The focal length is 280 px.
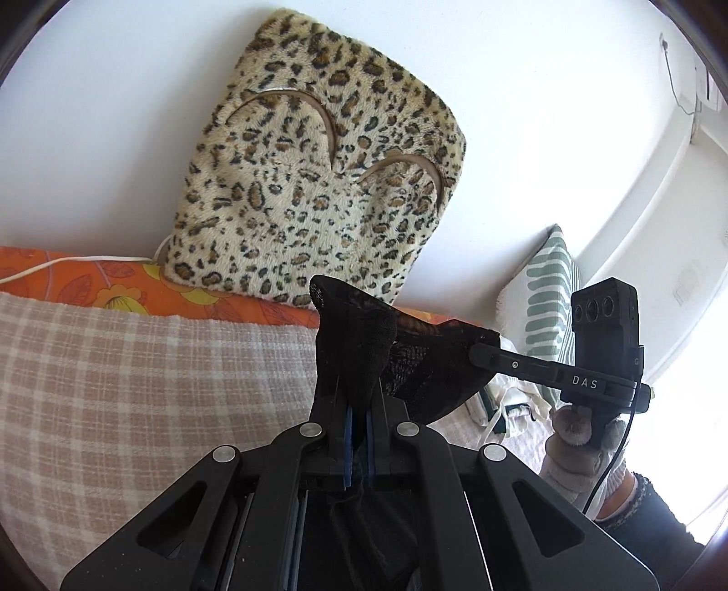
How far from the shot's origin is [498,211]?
57.9 cm

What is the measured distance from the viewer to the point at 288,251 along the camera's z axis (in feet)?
1.14

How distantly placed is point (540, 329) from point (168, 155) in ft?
3.21

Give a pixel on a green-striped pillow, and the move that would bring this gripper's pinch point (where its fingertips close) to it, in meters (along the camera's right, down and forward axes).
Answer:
[546, 291], offset (0.590, -0.064, 0.605)

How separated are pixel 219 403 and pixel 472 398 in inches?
15.33

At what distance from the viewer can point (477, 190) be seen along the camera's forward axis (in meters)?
0.51

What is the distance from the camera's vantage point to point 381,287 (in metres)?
0.44

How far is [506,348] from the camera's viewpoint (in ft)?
1.80

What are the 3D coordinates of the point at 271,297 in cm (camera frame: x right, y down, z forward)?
(-11.4, -0.5, 35.7)

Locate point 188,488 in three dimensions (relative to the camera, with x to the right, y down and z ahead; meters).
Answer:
(-0.044, 0.049, 0.050)

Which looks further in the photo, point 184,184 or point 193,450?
point 184,184

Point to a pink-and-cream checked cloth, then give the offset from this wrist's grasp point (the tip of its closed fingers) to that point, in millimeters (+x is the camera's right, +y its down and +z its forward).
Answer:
[136, 386], offset (-201, 44, 55)

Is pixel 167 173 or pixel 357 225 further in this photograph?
pixel 357 225

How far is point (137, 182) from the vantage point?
250 mm

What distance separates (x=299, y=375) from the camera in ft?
1.02

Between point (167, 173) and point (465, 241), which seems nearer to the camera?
point (167, 173)

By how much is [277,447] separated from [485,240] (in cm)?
68.9

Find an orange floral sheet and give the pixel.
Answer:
(113,282)

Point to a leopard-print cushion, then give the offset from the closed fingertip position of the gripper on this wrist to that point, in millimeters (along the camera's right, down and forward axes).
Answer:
[319,182], offset (-48, -179, 188)

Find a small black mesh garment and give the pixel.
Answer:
(423, 378)

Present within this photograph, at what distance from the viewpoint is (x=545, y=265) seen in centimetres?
73.9

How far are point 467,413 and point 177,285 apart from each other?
48.0cm
